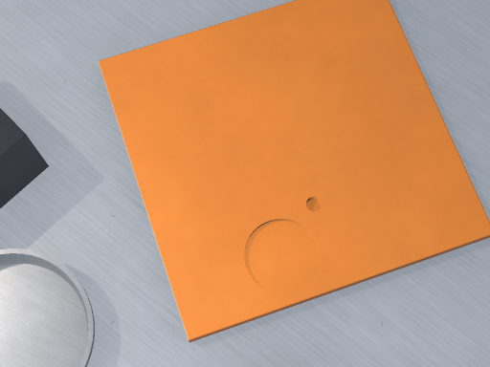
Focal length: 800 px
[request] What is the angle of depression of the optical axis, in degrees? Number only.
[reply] 73
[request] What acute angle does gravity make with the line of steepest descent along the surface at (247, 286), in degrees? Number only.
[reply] 90
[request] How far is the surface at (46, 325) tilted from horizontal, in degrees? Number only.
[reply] 0
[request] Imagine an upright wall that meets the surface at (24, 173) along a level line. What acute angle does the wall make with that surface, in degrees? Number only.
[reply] 0
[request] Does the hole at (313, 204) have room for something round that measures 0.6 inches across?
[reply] no
